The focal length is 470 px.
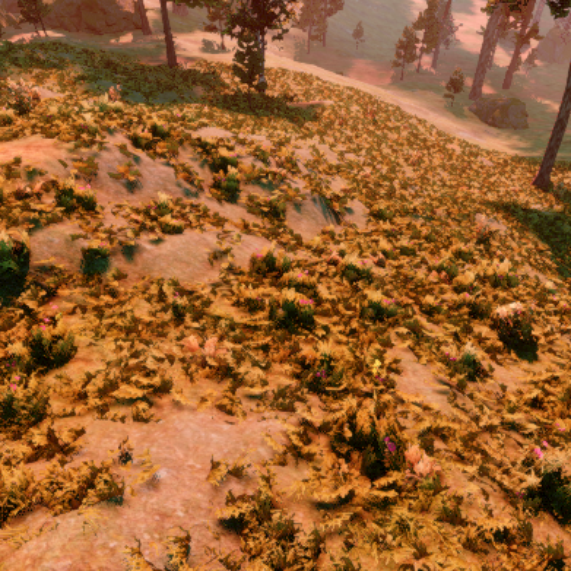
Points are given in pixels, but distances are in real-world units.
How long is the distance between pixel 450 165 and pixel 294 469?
26.4m

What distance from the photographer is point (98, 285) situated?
21.5 feet

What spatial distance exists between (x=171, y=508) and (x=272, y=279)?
4919mm

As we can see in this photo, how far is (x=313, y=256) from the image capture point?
364 inches

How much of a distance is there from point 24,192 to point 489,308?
8283 mm

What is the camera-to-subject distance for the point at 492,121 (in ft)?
160

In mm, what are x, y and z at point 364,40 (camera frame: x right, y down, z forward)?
(11861, -36832, 75676)

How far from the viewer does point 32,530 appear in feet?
9.22

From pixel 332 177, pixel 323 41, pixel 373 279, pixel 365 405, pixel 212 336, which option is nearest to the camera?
pixel 365 405

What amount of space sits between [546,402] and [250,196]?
25.1 ft

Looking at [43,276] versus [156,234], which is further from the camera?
[156,234]

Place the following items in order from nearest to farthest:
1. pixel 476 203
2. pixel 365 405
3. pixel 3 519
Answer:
pixel 3 519, pixel 365 405, pixel 476 203

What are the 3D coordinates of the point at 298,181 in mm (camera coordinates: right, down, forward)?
(370, -3006, 14282)

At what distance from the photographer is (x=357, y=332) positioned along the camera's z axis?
6.76 meters

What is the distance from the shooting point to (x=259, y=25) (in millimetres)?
30053

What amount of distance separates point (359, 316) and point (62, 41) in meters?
36.3

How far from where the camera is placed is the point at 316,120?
27.9 metres

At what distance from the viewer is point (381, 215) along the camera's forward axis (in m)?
14.1

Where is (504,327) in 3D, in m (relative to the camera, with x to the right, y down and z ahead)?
(3.71, 0.75, 8.02)

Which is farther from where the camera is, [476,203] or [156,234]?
[476,203]

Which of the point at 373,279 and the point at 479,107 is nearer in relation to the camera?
the point at 373,279

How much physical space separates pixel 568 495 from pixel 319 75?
140 feet

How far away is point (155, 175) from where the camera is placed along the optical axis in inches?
393
